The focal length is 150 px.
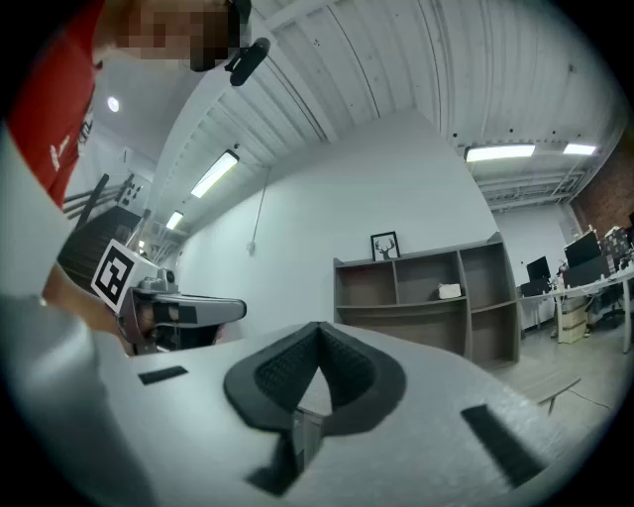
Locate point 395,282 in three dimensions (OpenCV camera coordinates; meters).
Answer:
(0.355, 0.154, 0.637)

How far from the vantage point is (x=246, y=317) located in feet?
4.133

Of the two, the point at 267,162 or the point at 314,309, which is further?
the point at 267,162

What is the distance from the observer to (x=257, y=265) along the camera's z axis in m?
1.394

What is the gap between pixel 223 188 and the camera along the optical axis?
8.003 ft

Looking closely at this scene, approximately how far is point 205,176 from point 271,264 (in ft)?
5.515

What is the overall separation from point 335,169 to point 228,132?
1.561 meters

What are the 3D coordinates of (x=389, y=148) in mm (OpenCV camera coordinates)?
(611, -872, 1071)

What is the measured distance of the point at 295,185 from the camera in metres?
1.517

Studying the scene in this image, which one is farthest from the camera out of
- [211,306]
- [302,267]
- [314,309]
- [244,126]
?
[244,126]

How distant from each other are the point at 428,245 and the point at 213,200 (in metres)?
3.599

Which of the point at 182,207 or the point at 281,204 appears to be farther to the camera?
the point at 182,207

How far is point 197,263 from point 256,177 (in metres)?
1.936

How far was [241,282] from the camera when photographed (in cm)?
145.2

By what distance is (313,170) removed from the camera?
4.794ft

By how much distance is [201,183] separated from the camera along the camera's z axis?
1.784m

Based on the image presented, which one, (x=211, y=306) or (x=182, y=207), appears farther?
(x=182, y=207)

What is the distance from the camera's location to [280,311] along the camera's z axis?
1.079m

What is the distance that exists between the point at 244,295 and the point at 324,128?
1.918 m

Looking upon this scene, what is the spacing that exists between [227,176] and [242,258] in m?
1.640

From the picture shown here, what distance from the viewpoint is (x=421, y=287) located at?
0.675 metres

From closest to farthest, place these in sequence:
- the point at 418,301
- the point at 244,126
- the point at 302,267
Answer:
the point at 418,301
the point at 302,267
the point at 244,126

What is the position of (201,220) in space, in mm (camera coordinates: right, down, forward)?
(-2969, -740, 3199)
